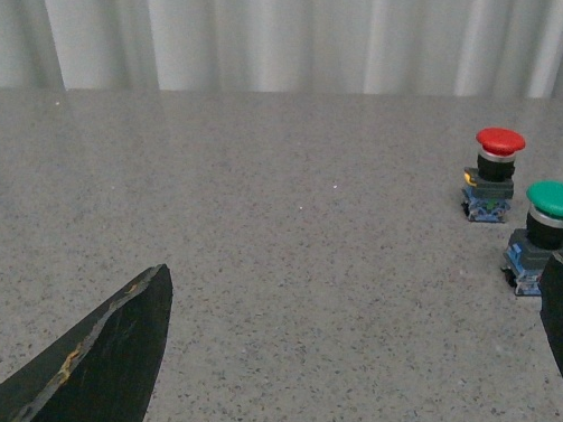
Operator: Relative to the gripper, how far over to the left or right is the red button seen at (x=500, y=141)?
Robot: right 5.7 inches
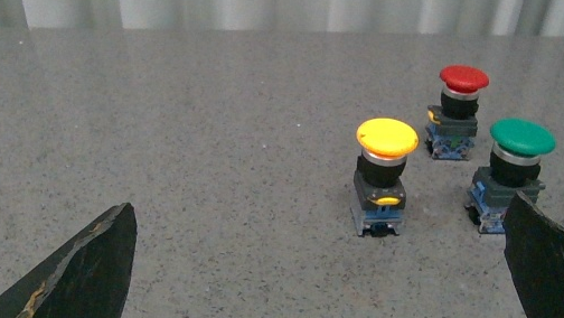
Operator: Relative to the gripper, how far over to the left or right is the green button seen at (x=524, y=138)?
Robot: right 5.9 inches
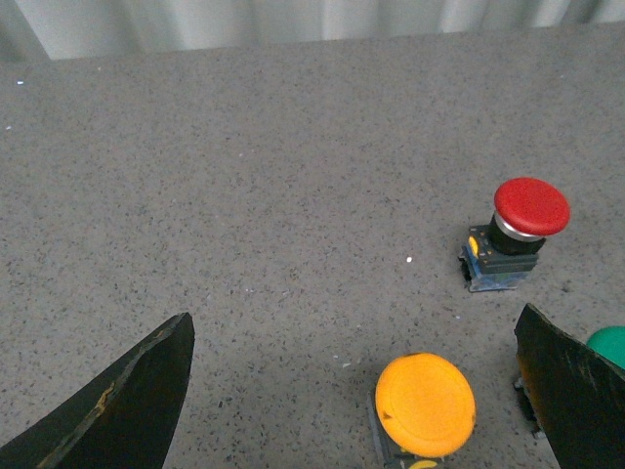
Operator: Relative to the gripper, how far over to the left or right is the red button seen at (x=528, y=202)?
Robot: right 4.1 inches
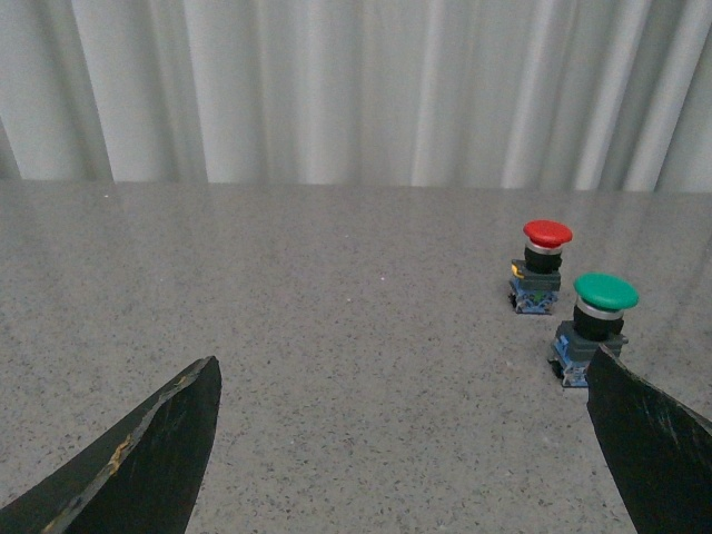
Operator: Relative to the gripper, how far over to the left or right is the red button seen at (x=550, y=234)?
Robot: right 5.7 inches
